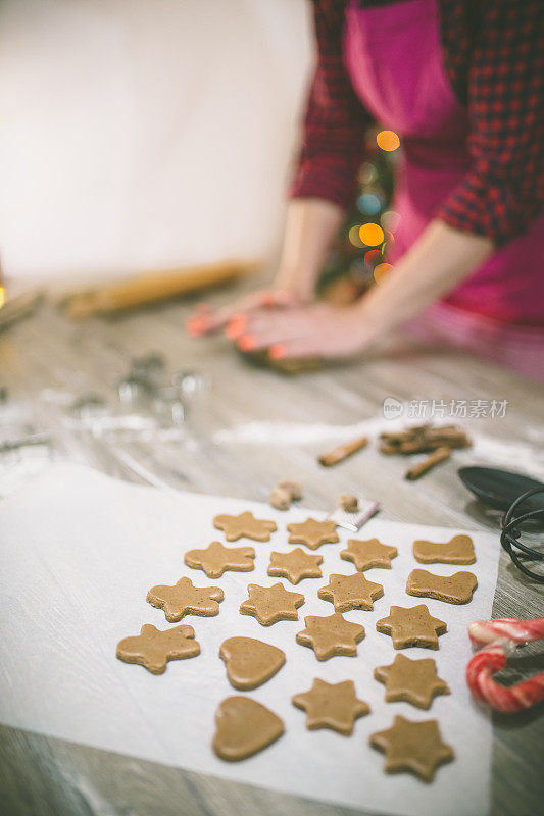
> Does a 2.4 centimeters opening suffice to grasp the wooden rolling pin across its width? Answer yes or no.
No
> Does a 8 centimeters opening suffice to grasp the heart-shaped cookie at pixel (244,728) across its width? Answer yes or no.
Yes
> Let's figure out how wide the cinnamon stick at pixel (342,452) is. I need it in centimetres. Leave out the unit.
1.6
